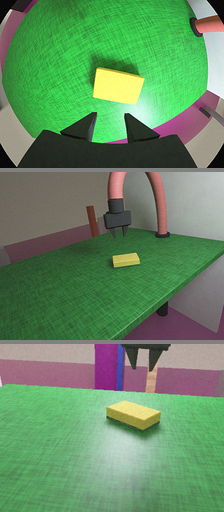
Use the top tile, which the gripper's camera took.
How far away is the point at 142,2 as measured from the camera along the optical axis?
130mm

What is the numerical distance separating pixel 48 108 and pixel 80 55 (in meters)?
0.269

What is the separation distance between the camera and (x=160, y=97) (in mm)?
221

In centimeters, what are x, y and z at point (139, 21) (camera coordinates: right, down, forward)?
(7.4, -16.8, 15.5)

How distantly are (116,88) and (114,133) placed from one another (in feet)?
0.685

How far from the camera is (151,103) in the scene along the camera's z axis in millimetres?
228

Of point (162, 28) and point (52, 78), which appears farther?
point (52, 78)

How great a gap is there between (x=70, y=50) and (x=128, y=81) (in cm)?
17.6

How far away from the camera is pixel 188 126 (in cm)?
126.4

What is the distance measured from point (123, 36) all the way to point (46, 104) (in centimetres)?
37.6

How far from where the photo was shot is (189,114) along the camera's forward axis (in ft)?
3.597

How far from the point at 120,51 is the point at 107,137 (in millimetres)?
327

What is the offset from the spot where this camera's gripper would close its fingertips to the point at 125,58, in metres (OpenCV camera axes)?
(0.035, -0.103, 0.098)

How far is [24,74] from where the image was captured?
0.203 m

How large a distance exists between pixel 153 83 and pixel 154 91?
2.9 cm

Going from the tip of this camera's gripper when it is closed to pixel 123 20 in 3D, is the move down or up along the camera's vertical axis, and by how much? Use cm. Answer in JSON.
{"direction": "up", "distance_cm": 20.4}

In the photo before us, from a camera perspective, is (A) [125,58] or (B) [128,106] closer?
(A) [125,58]

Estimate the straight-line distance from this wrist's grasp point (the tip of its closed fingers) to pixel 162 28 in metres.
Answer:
0.257

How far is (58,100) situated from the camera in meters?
0.232

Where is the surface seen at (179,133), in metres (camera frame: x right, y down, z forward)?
(1.928, 1.427, 1.327)

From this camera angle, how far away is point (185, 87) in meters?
0.209

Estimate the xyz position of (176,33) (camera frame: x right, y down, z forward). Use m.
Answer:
(0.209, -0.163, 0.155)

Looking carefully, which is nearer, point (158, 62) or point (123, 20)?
point (123, 20)

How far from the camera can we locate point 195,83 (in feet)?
0.667

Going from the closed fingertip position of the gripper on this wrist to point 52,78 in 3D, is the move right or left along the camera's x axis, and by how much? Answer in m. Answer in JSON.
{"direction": "left", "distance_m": 0.197}
